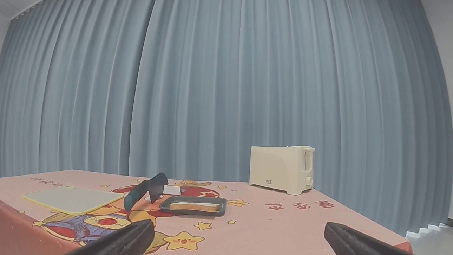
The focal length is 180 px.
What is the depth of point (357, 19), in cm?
135.1
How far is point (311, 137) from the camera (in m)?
1.29
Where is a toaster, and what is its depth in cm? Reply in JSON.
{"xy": [281, 167], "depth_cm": 60.2}
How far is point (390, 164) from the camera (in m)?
1.27
